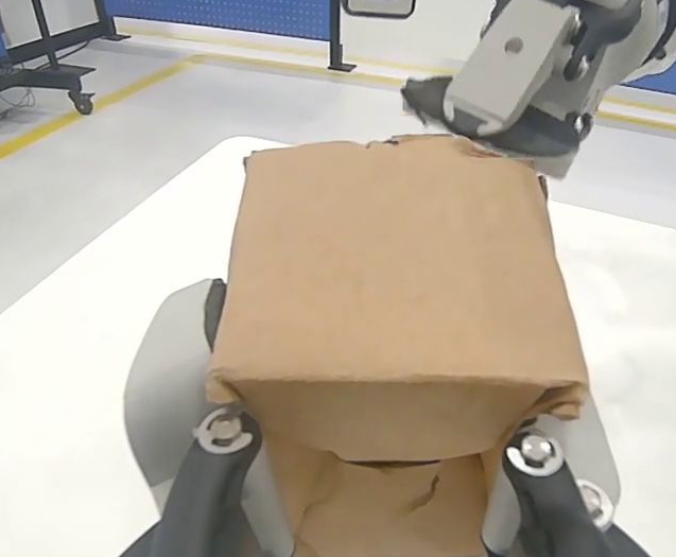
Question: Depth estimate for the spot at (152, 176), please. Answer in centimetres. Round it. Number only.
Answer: 192

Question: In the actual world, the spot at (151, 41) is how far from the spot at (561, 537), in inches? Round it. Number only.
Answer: 152

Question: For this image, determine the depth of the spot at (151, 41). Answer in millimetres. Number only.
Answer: 3414

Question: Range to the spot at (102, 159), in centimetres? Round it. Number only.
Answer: 202

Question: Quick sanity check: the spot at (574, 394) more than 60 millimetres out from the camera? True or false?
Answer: true

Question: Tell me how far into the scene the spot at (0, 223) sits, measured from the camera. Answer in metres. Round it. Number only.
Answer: 1.64

